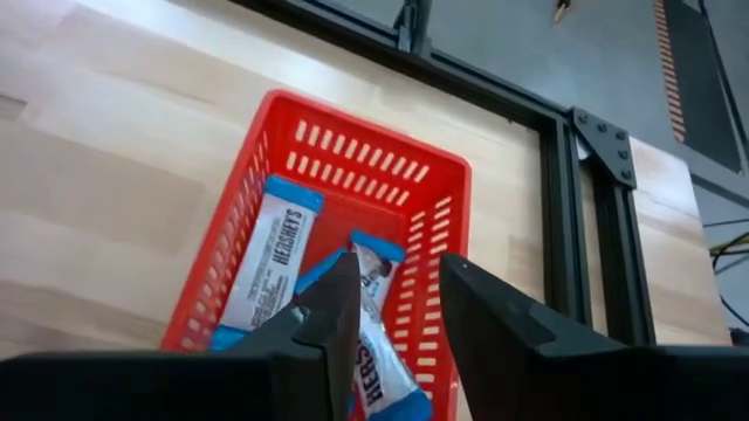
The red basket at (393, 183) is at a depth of 8.9 inches.
